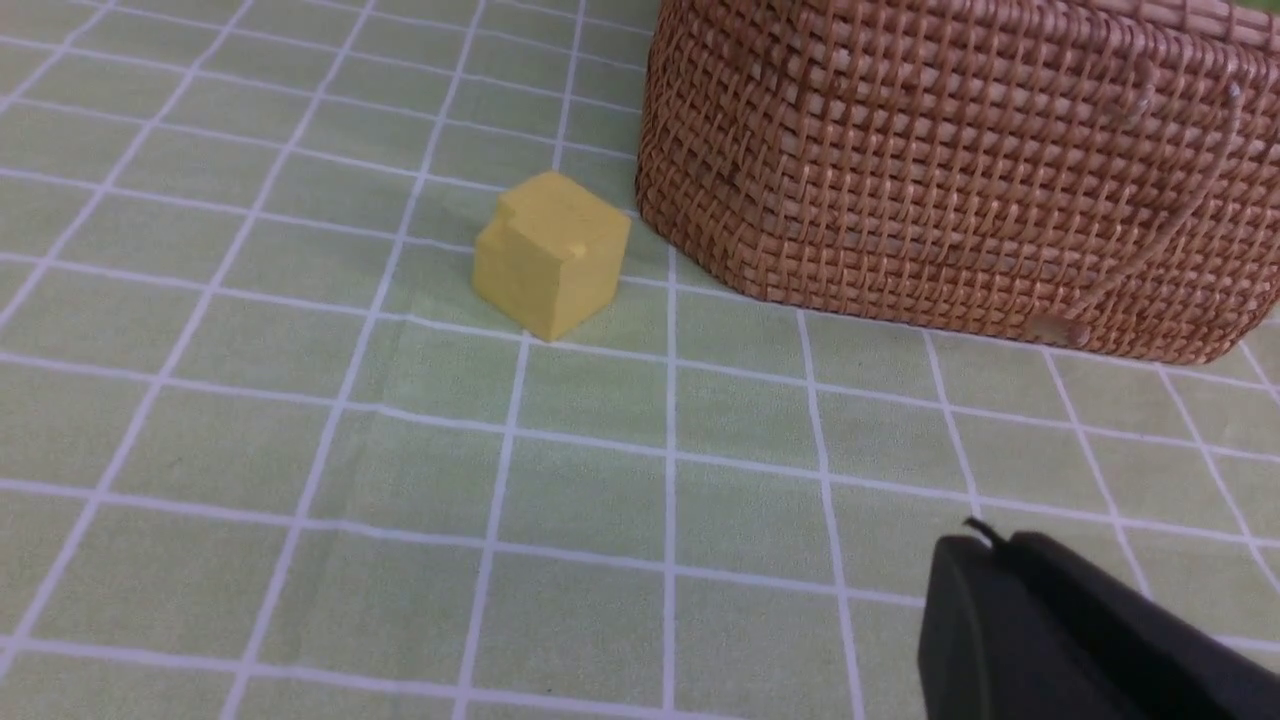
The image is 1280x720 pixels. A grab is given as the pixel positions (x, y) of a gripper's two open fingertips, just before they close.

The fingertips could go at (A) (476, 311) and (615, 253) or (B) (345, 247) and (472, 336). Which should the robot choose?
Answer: A

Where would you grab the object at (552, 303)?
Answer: [[462, 210], [611, 369]]

